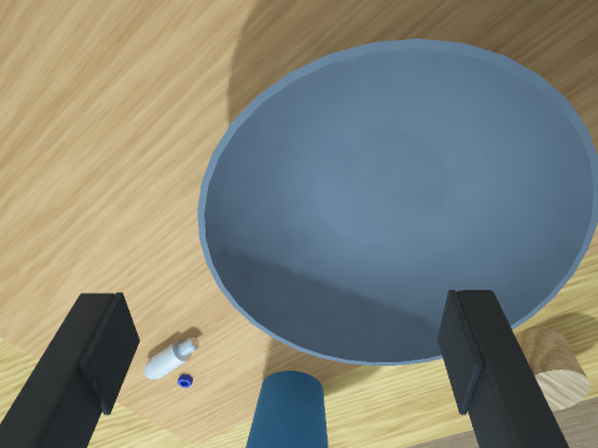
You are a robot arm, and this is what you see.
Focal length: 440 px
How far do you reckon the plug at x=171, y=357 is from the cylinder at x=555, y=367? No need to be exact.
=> 25 cm
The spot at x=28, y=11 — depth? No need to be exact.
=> 19 cm
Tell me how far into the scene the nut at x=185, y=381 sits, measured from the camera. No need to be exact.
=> 34 cm
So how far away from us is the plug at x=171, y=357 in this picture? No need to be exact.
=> 30 cm
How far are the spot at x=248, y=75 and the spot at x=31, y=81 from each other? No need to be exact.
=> 10 cm
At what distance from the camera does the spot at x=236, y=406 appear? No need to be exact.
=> 35 cm
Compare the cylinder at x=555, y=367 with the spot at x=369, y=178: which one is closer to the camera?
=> the spot at x=369, y=178
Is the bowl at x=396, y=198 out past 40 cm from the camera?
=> no
